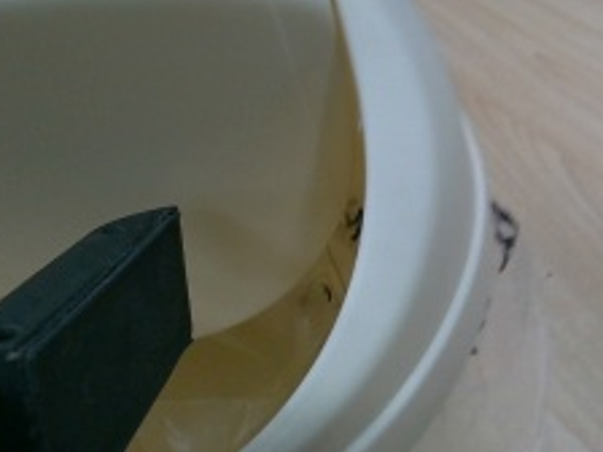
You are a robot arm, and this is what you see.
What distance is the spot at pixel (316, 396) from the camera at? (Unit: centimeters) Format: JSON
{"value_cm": 7.9}

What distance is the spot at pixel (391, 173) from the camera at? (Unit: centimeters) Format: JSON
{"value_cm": 8.3}

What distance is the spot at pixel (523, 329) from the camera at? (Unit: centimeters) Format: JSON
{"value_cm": 23.0}

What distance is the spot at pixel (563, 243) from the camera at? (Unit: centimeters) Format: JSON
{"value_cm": 25.0}

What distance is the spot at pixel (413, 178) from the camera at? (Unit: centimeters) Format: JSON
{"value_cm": 8.4}

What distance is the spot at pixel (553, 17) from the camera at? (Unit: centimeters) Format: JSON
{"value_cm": 35.6}

